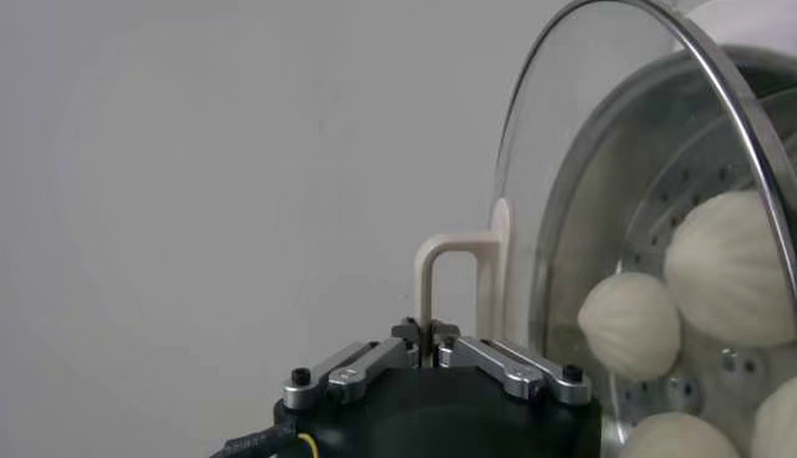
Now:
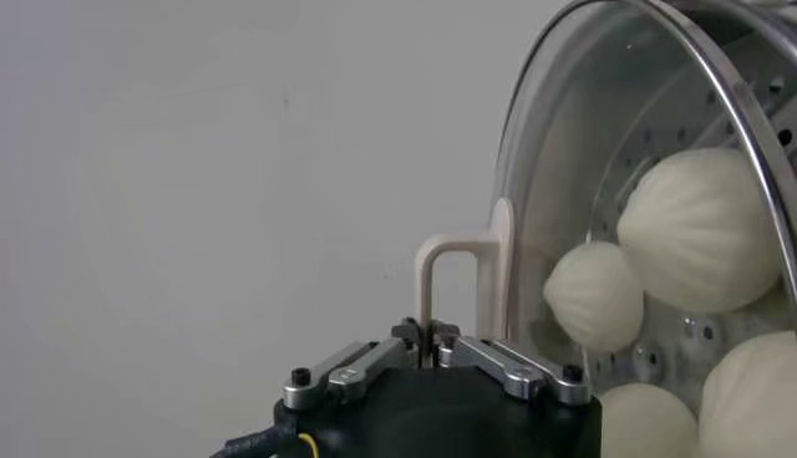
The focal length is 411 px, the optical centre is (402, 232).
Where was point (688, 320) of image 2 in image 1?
[729, 353]
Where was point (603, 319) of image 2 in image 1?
[638, 347]
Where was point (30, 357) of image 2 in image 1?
[49, 348]
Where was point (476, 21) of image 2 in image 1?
[510, 51]
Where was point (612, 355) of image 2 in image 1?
[643, 383]
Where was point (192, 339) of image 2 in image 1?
[209, 341]
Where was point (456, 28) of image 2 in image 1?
[491, 55]
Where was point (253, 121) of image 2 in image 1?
[288, 132]
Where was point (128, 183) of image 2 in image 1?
[161, 184]
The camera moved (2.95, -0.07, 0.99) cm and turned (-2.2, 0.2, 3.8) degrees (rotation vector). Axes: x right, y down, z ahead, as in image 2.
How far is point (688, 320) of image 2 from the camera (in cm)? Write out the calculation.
Match in image 1: (729, 353)
Lens distortion: small
With the camera's turn undone = (729, 353) rotated by (2.2, -0.2, -3.8) degrees = (730, 314)
Parallax in x = 730 − 688 = 42 px
Pixels from centre = 730 − 402 = 328 px
Depth = (focal length × move right − pixels from centre × move ahead) / parallax = (411 × 2.95 − 328 × 0.99) / 42 = (1212.45 − 324.72) / 42 = 887.73 / 42 = 21.1 cm
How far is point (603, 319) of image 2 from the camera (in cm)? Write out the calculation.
Match in image 1: (638, 347)
Lens distortion: small
With the camera's turn undone = (638, 347) rotated by (2.2, -0.2, -3.8) degrees = (640, 314)
Parallax in x = 640 − 603 = 37 px
Pixels from centre = 640 − 402 = 238 px
Depth = (focal length × move right − pixels from centre × move ahead) / parallax = (411 × 2.95 − 238 × 0.99) / 37 = (1212.45 − 235.62) / 37 = 976.83 / 37 = 26.4 cm
